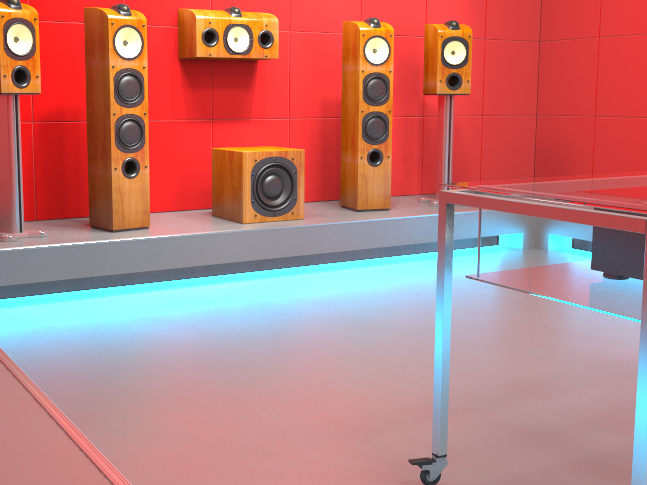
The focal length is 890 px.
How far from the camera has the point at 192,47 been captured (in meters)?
4.56

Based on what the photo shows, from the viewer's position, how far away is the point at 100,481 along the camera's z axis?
1.45m

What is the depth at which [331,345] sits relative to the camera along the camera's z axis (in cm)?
318

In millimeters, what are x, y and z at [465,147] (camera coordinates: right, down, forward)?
(934, -629, 5925)

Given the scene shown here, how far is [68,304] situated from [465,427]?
1.97m

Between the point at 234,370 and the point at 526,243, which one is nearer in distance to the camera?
the point at 234,370

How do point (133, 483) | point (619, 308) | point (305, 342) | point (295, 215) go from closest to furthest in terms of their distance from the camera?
point (619, 308)
point (133, 483)
point (305, 342)
point (295, 215)

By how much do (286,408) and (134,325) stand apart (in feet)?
3.54

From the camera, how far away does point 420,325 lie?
11.4ft

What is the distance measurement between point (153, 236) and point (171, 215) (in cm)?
74

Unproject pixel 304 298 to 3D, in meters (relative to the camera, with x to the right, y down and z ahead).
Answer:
(-0.08, 0.25, 3.91)

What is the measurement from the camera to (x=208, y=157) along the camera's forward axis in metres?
4.90

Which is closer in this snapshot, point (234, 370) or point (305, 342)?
point (234, 370)

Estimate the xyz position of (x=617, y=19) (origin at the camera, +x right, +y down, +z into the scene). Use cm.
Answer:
(182, -139, 562)

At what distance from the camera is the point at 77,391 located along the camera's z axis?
8.64 ft

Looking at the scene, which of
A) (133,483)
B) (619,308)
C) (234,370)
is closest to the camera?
(619,308)

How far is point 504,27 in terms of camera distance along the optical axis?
5964 mm

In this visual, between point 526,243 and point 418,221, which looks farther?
point 526,243

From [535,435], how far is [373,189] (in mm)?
2661

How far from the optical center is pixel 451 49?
200 inches

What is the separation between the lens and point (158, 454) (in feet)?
7.18

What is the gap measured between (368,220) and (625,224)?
3035mm

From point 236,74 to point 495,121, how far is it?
6.51ft
